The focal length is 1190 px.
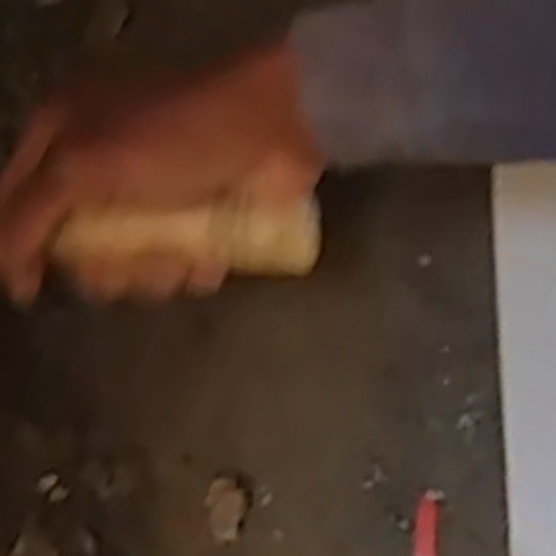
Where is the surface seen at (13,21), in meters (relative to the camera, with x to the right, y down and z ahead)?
(-0.149, -0.144, 0.658)

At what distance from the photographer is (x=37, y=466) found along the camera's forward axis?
52.9 cm

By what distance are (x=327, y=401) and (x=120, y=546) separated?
0.375 ft

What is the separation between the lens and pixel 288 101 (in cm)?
44.8

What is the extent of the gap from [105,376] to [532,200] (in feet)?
0.705

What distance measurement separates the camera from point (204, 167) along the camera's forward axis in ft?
1.535

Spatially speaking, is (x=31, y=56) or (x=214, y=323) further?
(x=31, y=56)

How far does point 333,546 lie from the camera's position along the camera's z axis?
537 millimetres

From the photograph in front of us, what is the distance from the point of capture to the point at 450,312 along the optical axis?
579mm

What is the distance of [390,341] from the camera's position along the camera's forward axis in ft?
1.880

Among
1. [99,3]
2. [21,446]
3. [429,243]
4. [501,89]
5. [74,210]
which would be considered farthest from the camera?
[99,3]

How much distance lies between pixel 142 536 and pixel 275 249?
145 mm

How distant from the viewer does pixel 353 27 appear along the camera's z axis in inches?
17.02

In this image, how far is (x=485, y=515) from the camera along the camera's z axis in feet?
1.768

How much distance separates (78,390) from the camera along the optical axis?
1.787 feet

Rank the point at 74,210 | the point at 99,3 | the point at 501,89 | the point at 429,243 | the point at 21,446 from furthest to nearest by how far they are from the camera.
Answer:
the point at 99,3 > the point at 429,243 > the point at 21,446 > the point at 74,210 > the point at 501,89

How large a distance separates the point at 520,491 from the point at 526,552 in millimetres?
27

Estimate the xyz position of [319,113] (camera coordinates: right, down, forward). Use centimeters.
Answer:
(1.6, -6.2, 44.8)

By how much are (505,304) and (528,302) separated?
0.010 metres

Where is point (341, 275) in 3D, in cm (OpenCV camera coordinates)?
(3.1, -0.1, 58.9)

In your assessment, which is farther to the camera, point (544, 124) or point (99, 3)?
point (99, 3)

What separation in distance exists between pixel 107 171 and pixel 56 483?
146 mm

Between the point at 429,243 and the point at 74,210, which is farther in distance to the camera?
the point at 429,243
